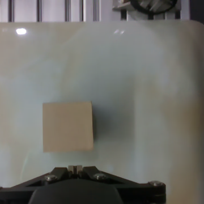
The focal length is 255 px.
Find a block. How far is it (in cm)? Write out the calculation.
Location: (68, 127)
Opposite edges: (42, 127), (94, 127)
Size in the image = 94 - 42 = 52 px
Actual size ≈ 6.0 cm
Distance from the camera = focal length · actual size / size in the image = 255 · 6.0 / 52 = 29.4 cm
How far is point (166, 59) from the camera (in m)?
0.376
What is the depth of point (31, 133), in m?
0.355
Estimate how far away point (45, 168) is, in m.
0.353
